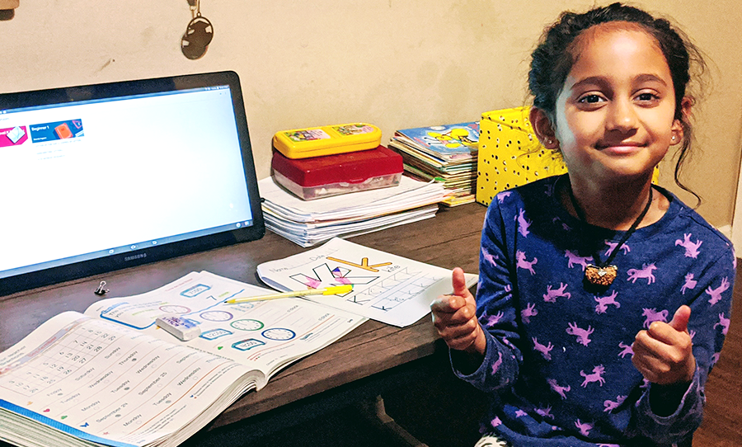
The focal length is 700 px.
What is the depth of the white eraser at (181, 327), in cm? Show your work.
Edge pixels: (156, 318), (199, 335)
Physical size across the line of sight ≈ 7.1 cm
Size in the image = sqrt((199 - 156)^2 + (335 - 318)^2) = 46 px
Depth = focal length * physical size / size in the image = 700 * 7.1 / 46 = 108.0 cm
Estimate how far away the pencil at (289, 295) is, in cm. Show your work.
Edge pixels: (226, 303), (352, 287)
Physical size across the line of sight ≈ 22.2 cm
Size in the image = sqrt((352 - 226)^2 + (303 - 287)^2) = 127 px
Depth = focal length * physical size / size in the image = 700 * 22.2 / 127 = 122.4 cm
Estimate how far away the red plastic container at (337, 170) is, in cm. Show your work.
Edge pixels: (271, 175), (403, 170)
Physical size across the line of sight ≈ 29.7 cm
Size in the image = sqrt((403 - 271)^2 + (175 - 170)^2) = 132 px
Depth = focal length * physical size / size in the image = 700 * 29.7 / 132 = 157.5 cm
